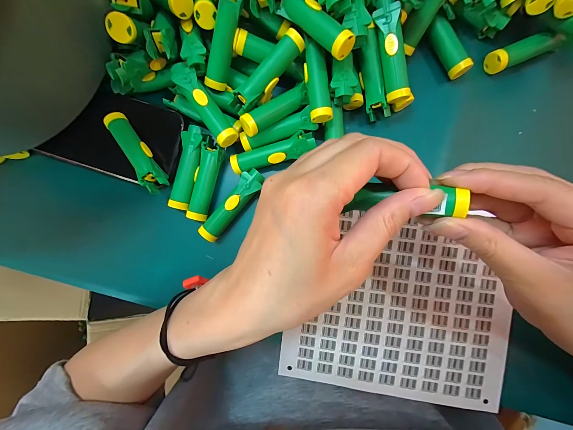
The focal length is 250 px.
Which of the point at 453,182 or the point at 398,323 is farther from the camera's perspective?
the point at 398,323

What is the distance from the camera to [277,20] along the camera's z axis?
0.222m

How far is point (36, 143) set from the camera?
9.98 inches

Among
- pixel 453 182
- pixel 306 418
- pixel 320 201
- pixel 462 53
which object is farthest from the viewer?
pixel 306 418

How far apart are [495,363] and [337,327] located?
0.150 metres

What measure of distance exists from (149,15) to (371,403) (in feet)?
1.424

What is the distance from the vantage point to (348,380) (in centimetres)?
25.2

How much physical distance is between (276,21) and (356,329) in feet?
0.952

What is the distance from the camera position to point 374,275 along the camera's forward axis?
0.242 meters

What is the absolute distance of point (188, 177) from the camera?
24.7cm

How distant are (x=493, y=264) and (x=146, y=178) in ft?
0.882

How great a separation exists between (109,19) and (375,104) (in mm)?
223

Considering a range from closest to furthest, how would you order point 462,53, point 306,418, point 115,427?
point 115,427, point 462,53, point 306,418

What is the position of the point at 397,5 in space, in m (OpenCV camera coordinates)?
(0.090, -0.169, 0.206)

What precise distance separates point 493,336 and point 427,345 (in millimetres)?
61

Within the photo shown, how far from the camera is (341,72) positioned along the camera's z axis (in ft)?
0.710

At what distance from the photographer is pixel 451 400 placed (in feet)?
0.797

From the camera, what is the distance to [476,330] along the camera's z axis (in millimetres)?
239

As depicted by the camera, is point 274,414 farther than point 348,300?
Yes

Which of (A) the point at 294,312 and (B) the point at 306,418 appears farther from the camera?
(B) the point at 306,418

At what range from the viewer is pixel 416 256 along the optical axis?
23.9 cm

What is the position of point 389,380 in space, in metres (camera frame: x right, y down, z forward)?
(0.100, 0.160, 0.247)

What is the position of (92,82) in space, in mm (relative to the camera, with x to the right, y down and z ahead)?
(-182, -124, 239)
